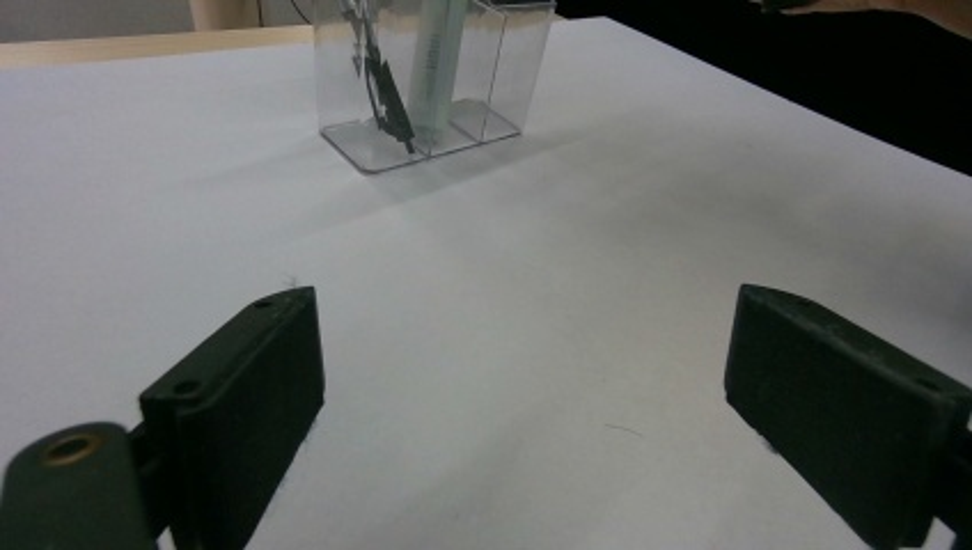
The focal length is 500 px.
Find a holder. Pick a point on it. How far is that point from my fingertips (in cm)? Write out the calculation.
Where the fingertips would meet: pixel (528, 308), depth ≈ 11.4 cm
Holder: pixel (427, 63), depth ≈ 25.5 cm
Ahead = object depth − fingertip depth = 25.5 − 11.4 = 14.1 cm
Right of the fingertips ≈ -3.9 cm
Down from the fingertips ≈ -11.6 cm
Straight-line distance = √(ahead² + right² + down²) = √(14.1² + (-3.9)² + (-11.6)²) = 18.7 cm
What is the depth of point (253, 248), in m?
0.22
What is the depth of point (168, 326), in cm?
18.2
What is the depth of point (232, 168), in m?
0.26
